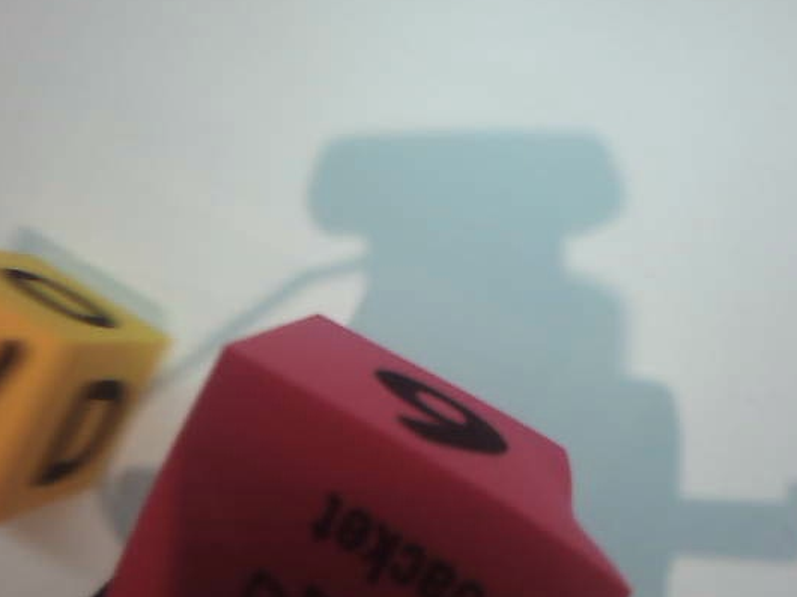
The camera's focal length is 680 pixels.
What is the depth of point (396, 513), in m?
0.072
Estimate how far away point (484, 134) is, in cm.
18.5
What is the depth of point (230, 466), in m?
0.073
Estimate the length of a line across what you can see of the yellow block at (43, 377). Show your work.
True size ~ 6.6 cm
Endpoints: (41, 503), (45, 263)
Size in the image = sqrt((45 - 41)**2 + (503 - 263)**2) = 240 px
